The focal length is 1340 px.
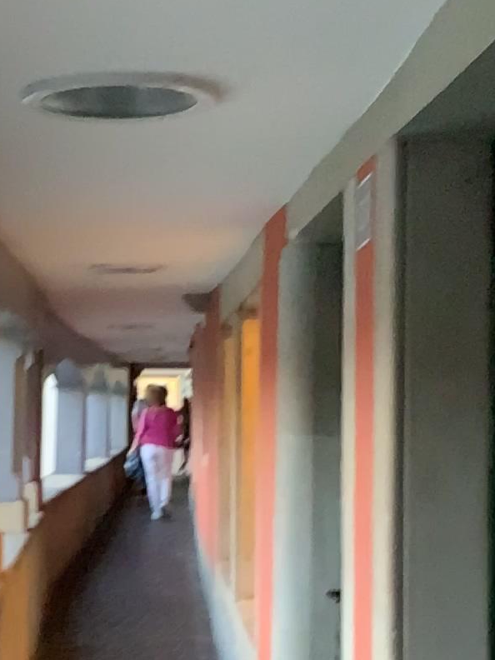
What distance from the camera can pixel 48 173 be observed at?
3660 millimetres

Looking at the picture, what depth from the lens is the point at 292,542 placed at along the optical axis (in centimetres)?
428

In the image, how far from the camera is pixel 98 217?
4.50 m

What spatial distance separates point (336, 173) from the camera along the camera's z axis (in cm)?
354

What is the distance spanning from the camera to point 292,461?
432 centimetres

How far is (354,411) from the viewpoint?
4.07 meters

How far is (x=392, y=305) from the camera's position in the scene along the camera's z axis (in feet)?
8.14

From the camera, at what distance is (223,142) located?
10.7 feet

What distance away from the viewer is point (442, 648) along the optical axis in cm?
242
